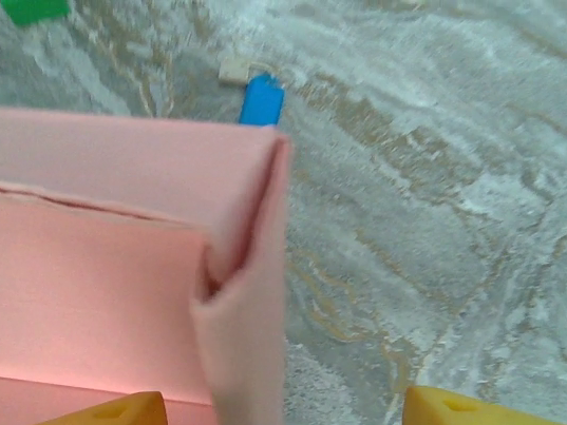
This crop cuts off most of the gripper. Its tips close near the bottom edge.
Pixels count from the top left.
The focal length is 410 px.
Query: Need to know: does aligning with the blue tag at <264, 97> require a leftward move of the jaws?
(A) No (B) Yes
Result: B
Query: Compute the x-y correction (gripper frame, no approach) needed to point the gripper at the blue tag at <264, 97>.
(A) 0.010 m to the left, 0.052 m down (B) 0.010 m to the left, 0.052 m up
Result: B
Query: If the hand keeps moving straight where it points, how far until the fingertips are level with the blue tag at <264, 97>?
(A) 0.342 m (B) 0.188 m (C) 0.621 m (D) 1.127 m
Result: B
